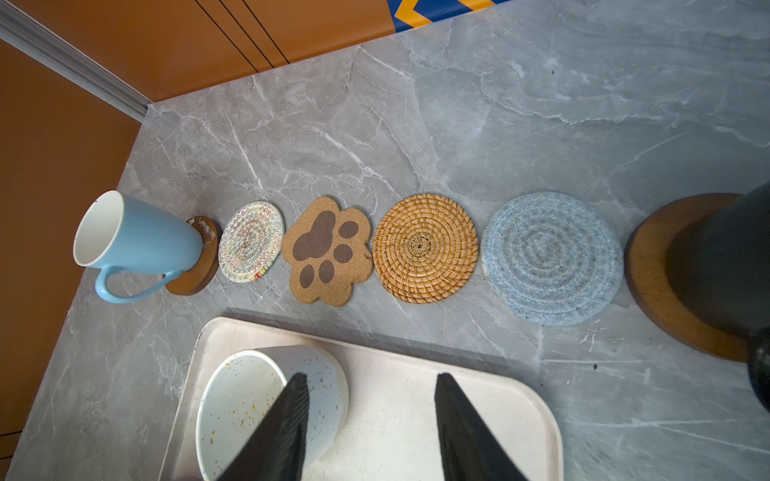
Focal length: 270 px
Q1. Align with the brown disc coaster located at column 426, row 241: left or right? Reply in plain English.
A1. Right, I think.

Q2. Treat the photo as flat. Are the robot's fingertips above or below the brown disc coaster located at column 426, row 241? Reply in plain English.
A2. In the photo, the robot's fingertips are below the brown disc coaster located at column 426, row 241.

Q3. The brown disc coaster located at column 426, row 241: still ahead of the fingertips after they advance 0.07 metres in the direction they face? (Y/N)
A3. Y.

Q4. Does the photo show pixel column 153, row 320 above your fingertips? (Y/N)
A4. Y.

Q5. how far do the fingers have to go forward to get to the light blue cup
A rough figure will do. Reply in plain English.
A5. Close to 0.20 metres.

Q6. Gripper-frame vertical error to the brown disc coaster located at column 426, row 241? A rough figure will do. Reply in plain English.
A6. Move the gripper 0.04 metres down.

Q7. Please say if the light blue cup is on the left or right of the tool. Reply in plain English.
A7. Looks like left.

